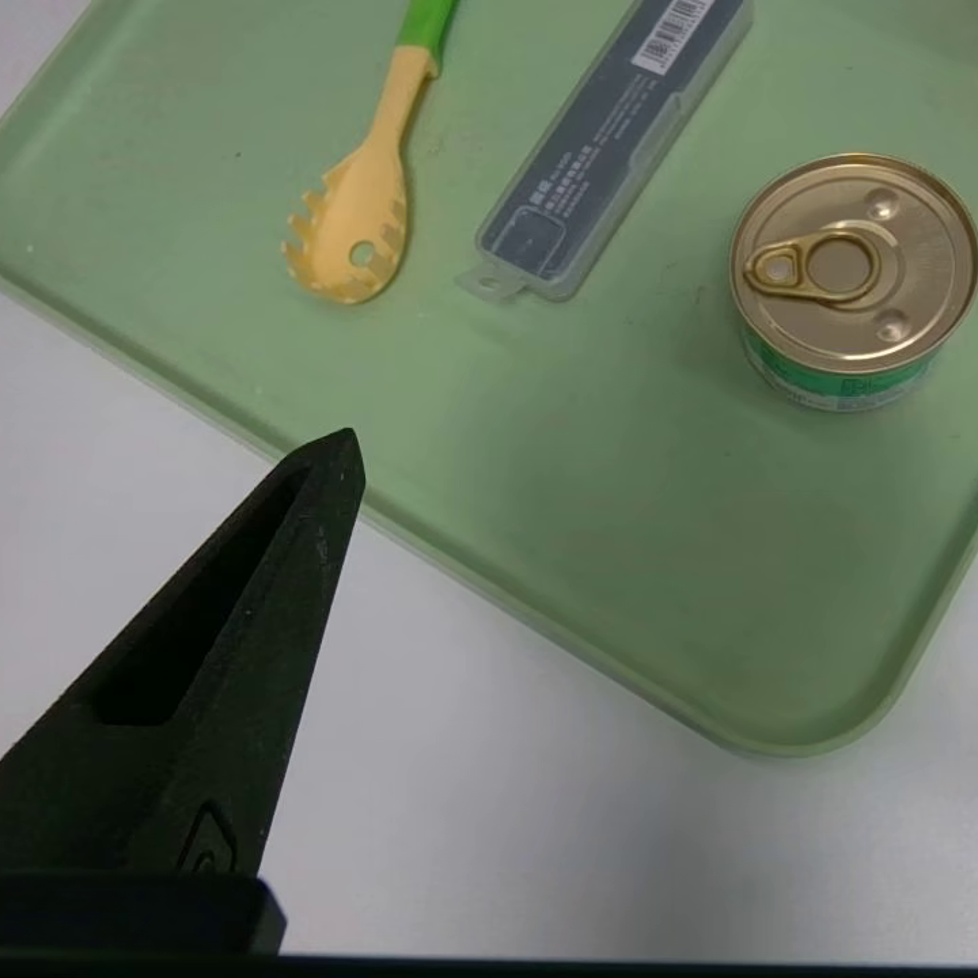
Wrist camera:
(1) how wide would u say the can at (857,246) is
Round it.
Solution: Roughly 6 cm.
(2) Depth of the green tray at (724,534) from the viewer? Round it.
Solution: Roughly 26 cm.
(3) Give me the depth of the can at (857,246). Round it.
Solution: Roughly 24 cm.
